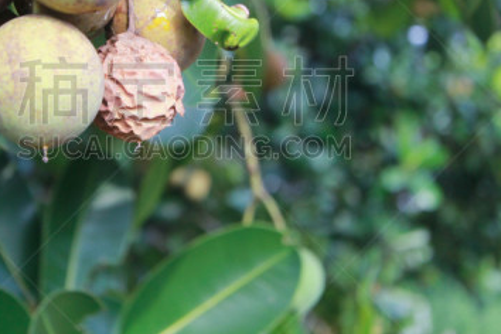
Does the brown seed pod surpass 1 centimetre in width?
yes

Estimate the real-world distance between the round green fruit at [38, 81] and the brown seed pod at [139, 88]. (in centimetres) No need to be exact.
3

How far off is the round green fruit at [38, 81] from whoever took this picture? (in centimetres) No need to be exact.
29

